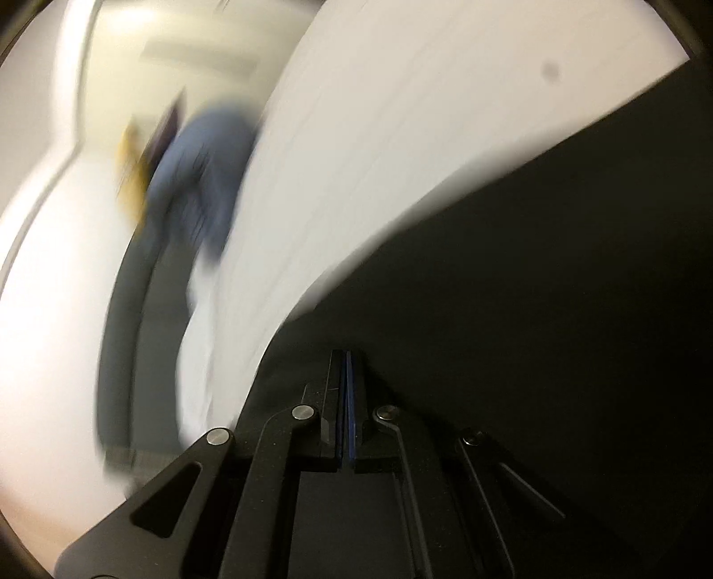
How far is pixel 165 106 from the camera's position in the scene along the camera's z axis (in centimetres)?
153.9

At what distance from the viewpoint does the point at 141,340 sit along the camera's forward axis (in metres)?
1.486

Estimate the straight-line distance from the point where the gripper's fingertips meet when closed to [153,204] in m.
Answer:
1.242

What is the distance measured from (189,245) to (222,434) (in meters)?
1.229

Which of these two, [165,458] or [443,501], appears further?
[165,458]

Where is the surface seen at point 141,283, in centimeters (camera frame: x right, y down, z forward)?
(-159.1, -7.3, 161.8)

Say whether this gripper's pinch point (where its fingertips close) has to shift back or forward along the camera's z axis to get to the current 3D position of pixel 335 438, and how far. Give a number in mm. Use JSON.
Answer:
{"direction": "back", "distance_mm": 56}

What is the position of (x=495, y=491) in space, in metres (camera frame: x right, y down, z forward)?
(0.033, 0.047, 0.046)

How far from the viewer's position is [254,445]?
0.069m

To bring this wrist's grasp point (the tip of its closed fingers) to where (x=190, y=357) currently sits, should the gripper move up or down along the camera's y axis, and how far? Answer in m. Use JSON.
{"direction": "down", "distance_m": 0.313}

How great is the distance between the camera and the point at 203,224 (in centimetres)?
93.4

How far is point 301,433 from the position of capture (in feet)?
0.244

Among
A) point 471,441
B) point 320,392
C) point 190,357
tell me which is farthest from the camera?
point 190,357

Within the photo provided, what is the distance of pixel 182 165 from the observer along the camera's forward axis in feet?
2.963

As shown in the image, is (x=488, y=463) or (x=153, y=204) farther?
(x=153, y=204)

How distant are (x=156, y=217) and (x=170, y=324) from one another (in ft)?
3.277

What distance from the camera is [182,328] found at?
5.493 feet

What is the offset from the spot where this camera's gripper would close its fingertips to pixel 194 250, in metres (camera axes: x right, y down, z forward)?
(-0.705, -0.225, 0.934)

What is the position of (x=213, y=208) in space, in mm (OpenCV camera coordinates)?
(-528, -319, 912)

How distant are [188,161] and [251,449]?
1.238m

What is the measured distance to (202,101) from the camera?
1.637 meters

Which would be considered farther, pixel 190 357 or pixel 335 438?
pixel 190 357

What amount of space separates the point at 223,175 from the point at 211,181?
0.108 metres

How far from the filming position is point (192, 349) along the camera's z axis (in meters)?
1.291

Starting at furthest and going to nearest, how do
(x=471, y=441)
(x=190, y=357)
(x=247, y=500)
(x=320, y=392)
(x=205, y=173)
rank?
1. (x=190, y=357)
2. (x=205, y=173)
3. (x=320, y=392)
4. (x=471, y=441)
5. (x=247, y=500)

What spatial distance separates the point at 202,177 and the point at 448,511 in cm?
117.2
